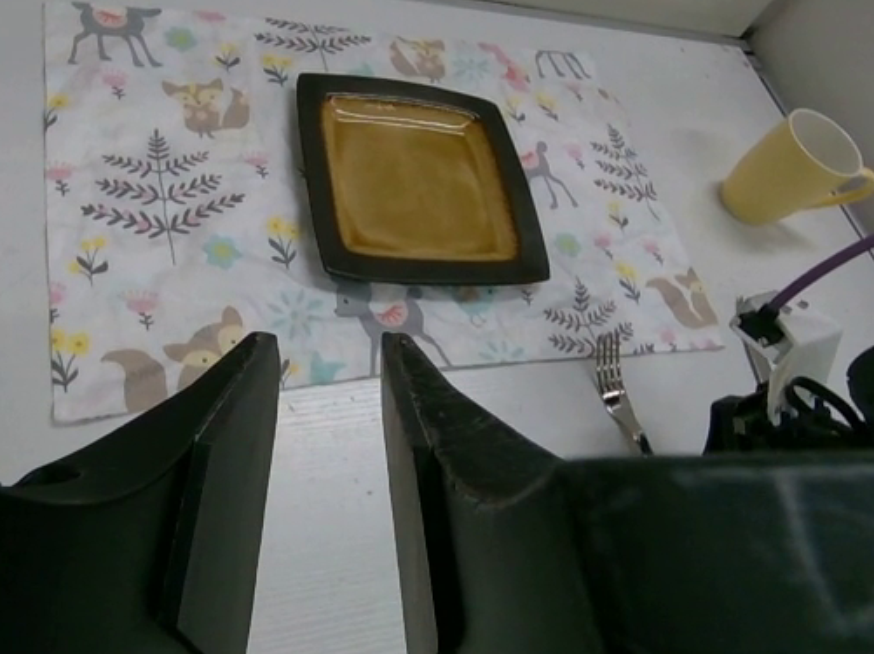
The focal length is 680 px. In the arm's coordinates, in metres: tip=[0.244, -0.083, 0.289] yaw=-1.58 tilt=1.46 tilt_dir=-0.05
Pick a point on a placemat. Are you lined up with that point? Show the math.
Placemat: at (182, 250)
Spot straight below the gripper: (189, 560)
Offset right in the picture ≈ -0.029 m
Offset up in the picture ≈ 0.203 m
Picture right, in the arm's axes = (cos(yaw), sin(yaw)) = (cos(-1.58), sin(-1.58)) = (-0.009, -1.000)
Picture up, in the arm's axes = (-sin(yaw), cos(yaw)) = (1.000, -0.009)
Move = offset right × picture right + offset up × picture up = -0.029 × (-0.009, -1.000) + 0.203 × (1.000, -0.009) = (0.203, 0.027) m
New position = tip + move = (0.244, -0.083) + (0.203, 0.027) = (0.447, -0.056) m
Distance to move = √(0.203² + 0.027²) = 0.205 m
Lined up (within 0.02 m)? 0.205 ≥ 0.02, so no
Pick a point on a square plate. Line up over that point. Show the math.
Square plate: at (419, 190)
Spot straight below the gripper: (189, 560)
Offset right in the picture ≈ 0.154 m
Offset up in the picture ≈ 0.294 m
Picture right, in the arm's axes = (cos(yaw), sin(yaw)) = (cos(-1.58), sin(-1.58)) = (-0.009, -1.000)
Picture up, in the arm's axes = (-sin(yaw), cos(yaw)) = (1.000, -0.009)
Move = offset right × picture right + offset up × picture up = 0.154 × (-0.009, -1.000) + 0.294 × (1.000, -0.009) = (0.293, -0.157) m
New position = tip + move = (0.244, -0.083) + (0.293, -0.157) = (0.537, -0.240) m
Distance to move = √(0.293² + (-0.157)²) = 0.332 m
Already lined up (within 0.02 m)? 0.332 ≥ 0.02, so no
